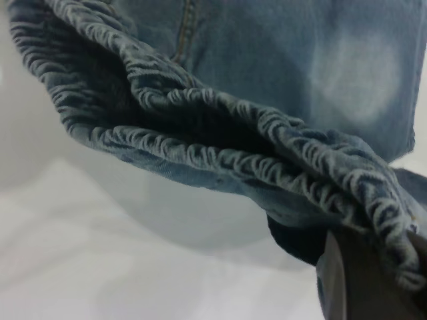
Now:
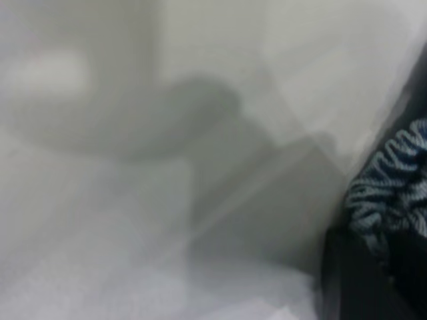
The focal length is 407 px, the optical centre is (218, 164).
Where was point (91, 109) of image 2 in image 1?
out of view
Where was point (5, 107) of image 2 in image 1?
out of view
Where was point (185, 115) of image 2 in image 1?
out of view
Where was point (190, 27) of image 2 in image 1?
out of view
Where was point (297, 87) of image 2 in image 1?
out of view
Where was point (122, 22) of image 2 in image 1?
out of view
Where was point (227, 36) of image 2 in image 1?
out of view
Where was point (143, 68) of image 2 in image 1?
out of view
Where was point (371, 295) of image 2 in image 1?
on the gripper
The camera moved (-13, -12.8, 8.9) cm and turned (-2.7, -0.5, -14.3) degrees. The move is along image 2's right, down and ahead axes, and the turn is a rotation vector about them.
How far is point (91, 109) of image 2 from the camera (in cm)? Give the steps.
In image 1: out of view, so can't triangulate
Estimated depth ~ 8.4 cm
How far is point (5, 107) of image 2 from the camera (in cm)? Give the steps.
In image 1: out of view, so can't triangulate
Estimated depth ~ 7.7 cm
